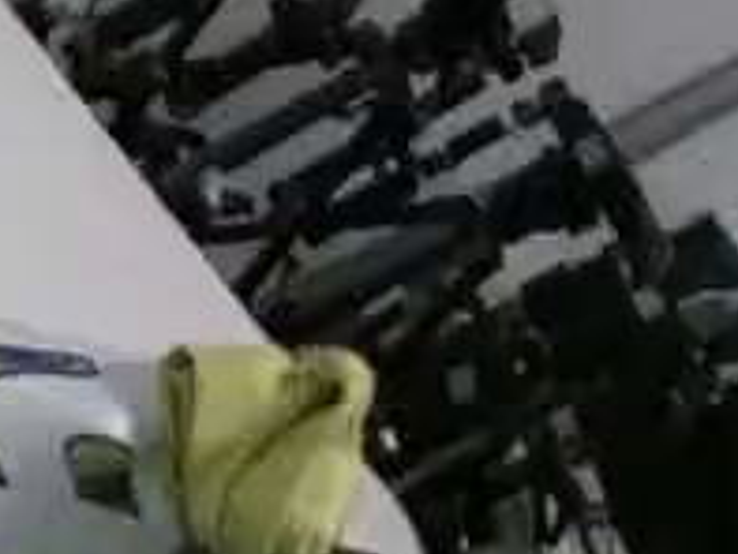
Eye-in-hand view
[request] Work out which of point [661, 454] and point [69, 72] is closer to the camera. Return JSON.
[reply] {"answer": "point [69, 72]"}
[request] Point [226, 140] further away than point [380, 514]? Return JSON.
[reply] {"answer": true}
[request] What is the depth value of point [54, 241]? Report lengths in meters. Return JSON.
[reply] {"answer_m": 0.49}
[request] I'd like to know the distance between point [54, 241] and point [672, 43]. Report lengths in meters. Return JSON.
[reply] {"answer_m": 1.63}
[request] In this image, is point [672, 43] over 5 meters away from the camera? Return JSON.
[reply] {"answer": false}
[request] Depth of point [661, 248] from the viewer? Report lengths in meters. Return JSON.
[reply] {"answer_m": 1.42}
